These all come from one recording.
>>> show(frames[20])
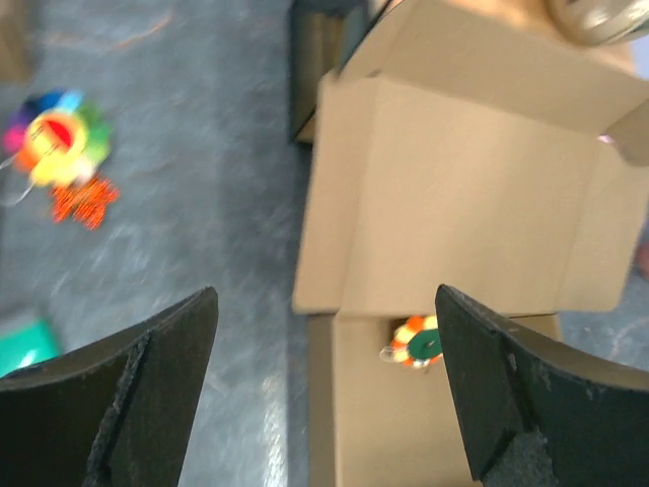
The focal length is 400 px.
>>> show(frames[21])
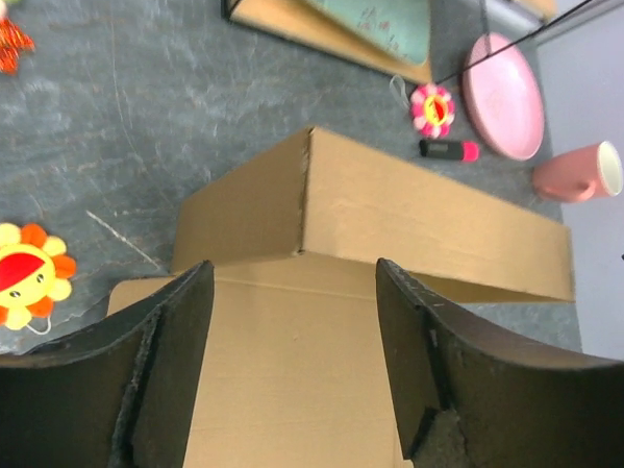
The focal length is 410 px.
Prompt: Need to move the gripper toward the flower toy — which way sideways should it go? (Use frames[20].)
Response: Left.

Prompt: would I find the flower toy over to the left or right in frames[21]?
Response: Left.

